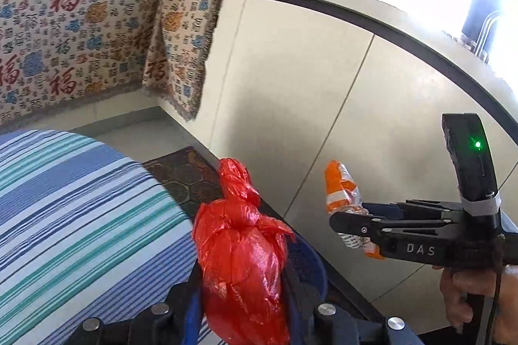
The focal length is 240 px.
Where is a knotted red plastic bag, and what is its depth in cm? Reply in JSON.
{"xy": [241, 245], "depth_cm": 10.4}
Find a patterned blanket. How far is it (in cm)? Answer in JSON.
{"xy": [70, 39], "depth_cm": 53.5}
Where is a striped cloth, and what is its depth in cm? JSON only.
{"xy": [58, 231], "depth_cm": 19.0}
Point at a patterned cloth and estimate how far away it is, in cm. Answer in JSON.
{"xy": [185, 20], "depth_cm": 66.0}
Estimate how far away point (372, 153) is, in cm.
47.3
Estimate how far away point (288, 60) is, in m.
0.527
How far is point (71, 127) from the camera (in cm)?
80.7
